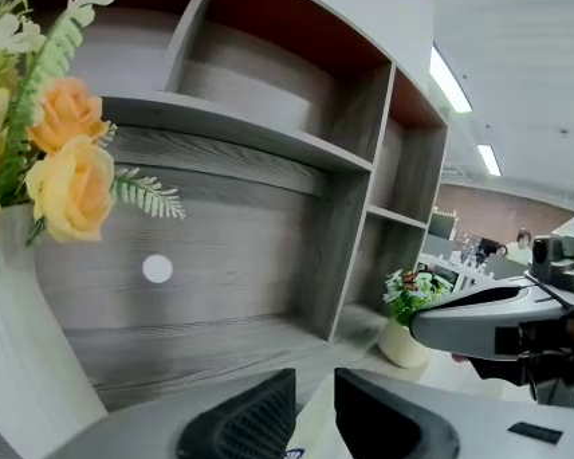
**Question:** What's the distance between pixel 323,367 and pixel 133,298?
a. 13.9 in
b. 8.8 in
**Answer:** a.

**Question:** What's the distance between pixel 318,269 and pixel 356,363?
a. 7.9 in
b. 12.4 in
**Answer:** a.

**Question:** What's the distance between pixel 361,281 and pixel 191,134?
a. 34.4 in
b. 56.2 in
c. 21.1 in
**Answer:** c.

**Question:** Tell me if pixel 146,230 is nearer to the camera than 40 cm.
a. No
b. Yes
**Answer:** b.

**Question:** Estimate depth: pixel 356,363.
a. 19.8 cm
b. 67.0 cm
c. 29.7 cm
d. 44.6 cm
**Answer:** c.

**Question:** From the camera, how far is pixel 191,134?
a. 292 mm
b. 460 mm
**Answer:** a.

